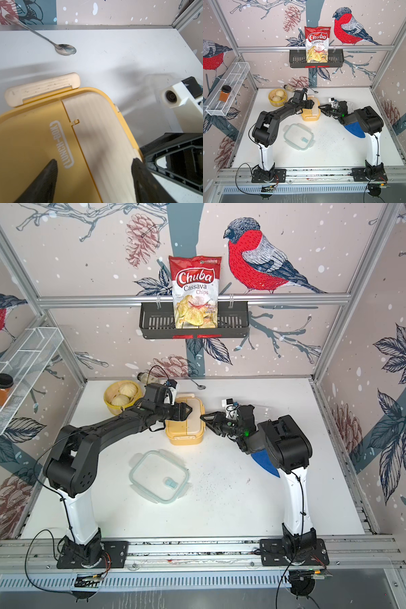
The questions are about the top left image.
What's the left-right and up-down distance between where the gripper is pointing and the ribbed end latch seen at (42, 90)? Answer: left 5.4 cm / up 4.2 cm
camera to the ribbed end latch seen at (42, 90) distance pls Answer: 12.1 cm
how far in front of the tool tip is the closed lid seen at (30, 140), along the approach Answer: 1.5 cm
